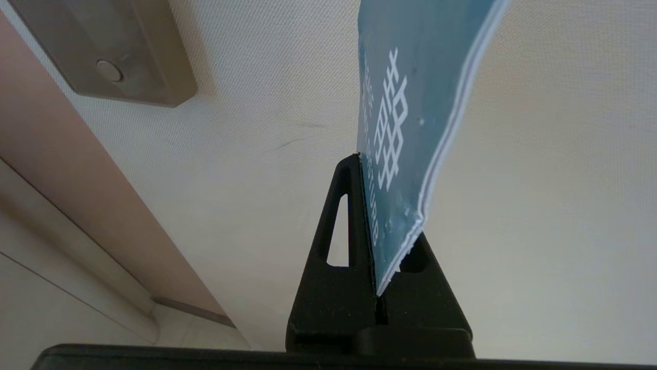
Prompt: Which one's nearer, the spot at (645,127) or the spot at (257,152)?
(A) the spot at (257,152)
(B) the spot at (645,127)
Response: B

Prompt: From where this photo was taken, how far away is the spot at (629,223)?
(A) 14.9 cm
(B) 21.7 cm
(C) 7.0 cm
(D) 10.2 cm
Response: B

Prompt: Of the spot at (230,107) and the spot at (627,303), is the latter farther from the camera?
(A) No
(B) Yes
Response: B

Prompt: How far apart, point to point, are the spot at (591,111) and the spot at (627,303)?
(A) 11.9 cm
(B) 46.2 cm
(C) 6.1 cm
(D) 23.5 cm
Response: D

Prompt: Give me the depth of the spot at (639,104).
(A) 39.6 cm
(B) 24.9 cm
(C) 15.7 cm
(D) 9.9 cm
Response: C

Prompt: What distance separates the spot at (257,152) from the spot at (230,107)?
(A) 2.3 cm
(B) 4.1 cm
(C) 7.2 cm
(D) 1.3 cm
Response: B

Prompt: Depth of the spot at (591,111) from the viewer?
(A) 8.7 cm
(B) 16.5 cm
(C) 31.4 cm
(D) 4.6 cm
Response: B

